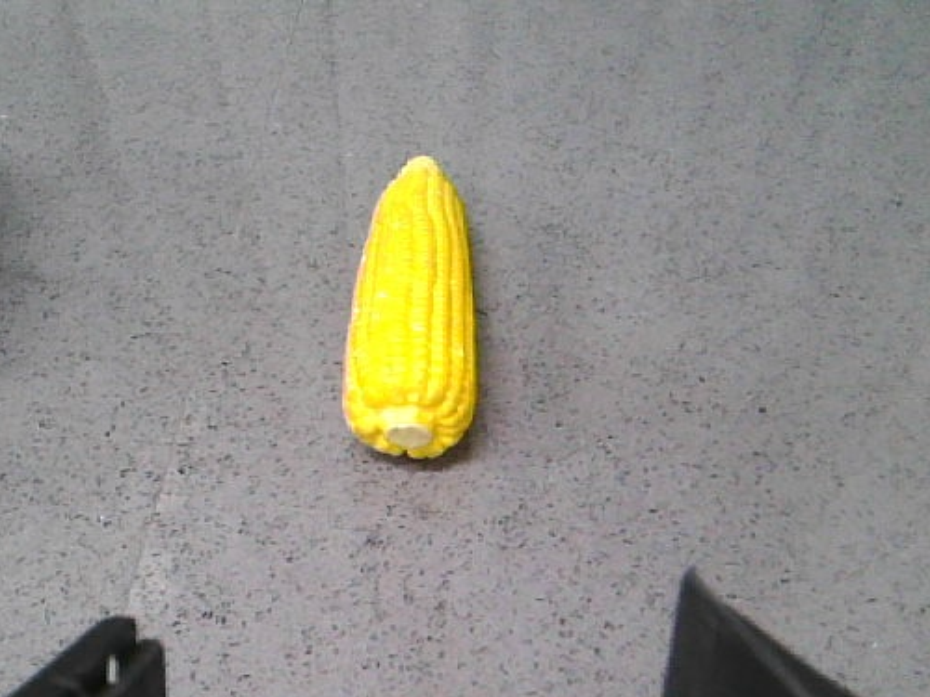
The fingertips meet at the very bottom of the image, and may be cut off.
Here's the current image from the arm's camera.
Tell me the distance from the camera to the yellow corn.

about 13.6 in

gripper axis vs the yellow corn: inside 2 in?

yep

